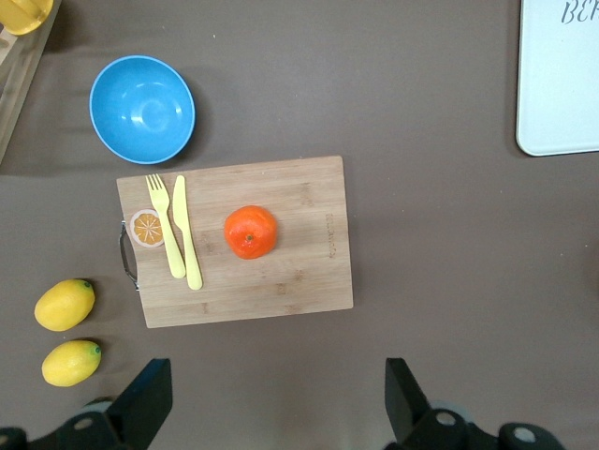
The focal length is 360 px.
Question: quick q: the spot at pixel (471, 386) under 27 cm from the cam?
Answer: No.

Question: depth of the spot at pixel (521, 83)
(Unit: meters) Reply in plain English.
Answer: The spot at pixel (521, 83) is at a depth of 0.518 m.

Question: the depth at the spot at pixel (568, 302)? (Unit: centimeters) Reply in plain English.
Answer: From the lens, the spot at pixel (568, 302) is about 59.3 cm away.

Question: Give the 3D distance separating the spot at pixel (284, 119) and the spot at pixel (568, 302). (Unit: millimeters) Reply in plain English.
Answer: The 3D distance between the spot at pixel (284, 119) and the spot at pixel (568, 302) comes to 546 mm.

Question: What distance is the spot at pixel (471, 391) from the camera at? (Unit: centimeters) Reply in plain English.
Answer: The camera is separated from the spot at pixel (471, 391) by 62.2 cm.

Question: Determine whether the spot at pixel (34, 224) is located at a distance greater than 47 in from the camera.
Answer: No.

